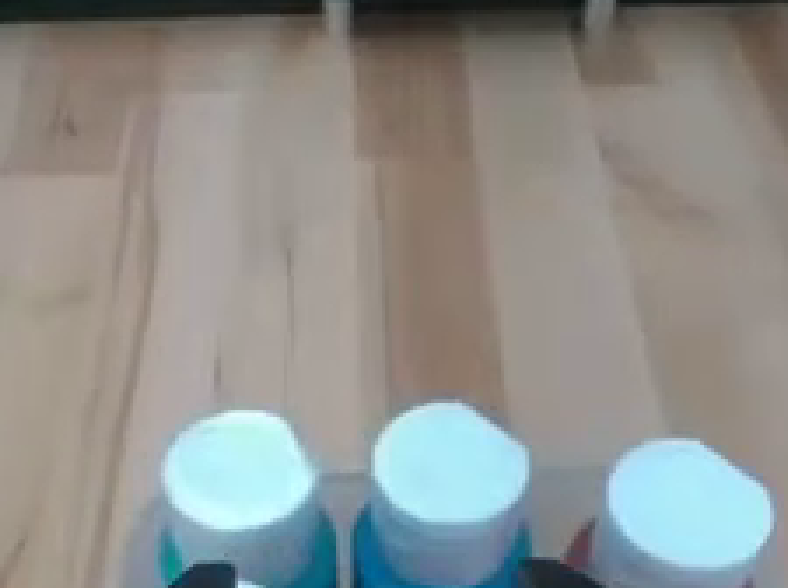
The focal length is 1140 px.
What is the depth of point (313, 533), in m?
0.20
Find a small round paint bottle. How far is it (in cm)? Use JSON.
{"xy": [674, 544], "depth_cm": 18.4}
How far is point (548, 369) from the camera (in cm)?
34.4
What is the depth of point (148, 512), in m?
0.32
